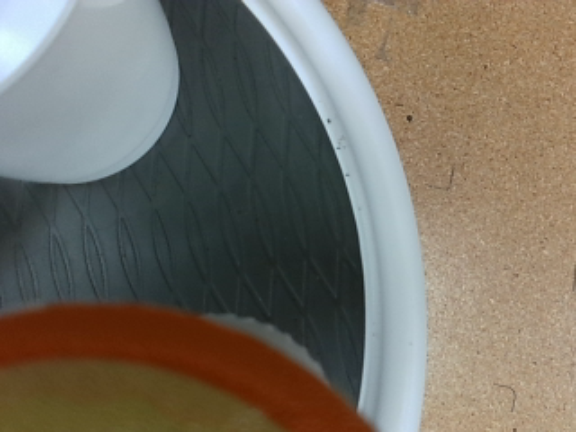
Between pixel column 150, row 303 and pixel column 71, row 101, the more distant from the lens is pixel column 150, row 303.
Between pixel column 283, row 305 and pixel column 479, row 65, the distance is 10 inches.
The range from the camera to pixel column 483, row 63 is 14 inches.
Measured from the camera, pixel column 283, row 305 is 6 inches away.
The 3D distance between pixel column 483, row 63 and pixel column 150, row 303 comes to 11 inches.
